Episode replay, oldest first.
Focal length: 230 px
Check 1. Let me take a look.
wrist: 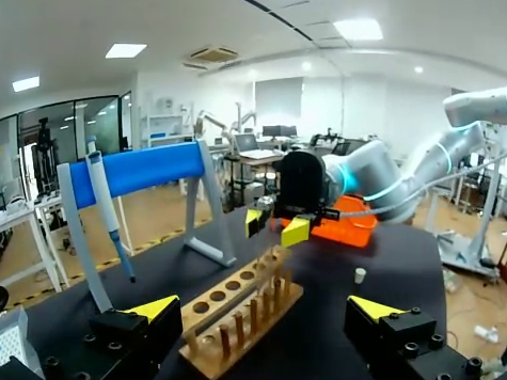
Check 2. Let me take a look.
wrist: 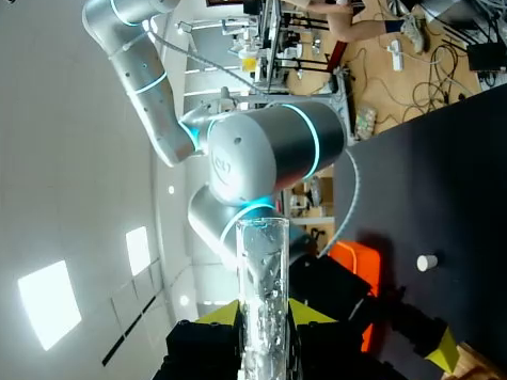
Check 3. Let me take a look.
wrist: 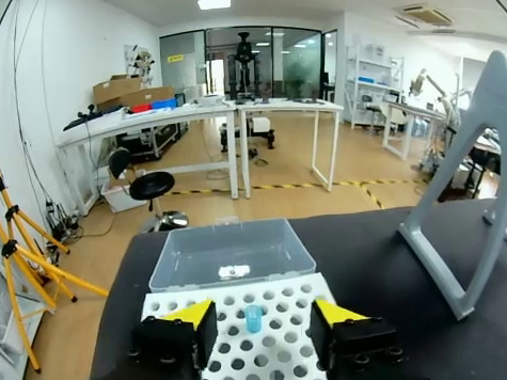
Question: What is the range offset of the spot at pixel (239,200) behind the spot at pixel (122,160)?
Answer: Approximately 55 cm.

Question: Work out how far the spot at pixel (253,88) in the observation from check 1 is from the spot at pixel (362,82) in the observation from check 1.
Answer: Approximately 314 cm.

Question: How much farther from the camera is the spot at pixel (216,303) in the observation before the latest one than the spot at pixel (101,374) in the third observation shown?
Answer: 505 cm.

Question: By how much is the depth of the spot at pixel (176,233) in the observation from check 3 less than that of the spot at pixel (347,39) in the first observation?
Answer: 252 cm.

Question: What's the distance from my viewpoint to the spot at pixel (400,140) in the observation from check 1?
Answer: Approximately 417 cm.

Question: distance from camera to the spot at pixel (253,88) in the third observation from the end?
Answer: Approximately 627 cm.

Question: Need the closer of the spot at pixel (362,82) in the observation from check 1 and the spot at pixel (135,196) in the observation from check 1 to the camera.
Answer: The spot at pixel (135,196) in the observation from check 1.

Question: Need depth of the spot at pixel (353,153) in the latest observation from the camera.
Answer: Approximately 273 cm.

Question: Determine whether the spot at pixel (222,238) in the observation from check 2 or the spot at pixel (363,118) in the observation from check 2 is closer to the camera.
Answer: The spot at pixel (222,238) in the observation from check 2.

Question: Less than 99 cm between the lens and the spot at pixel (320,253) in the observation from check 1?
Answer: Yes.

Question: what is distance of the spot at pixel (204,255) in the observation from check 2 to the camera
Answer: Approximately 515 cm.

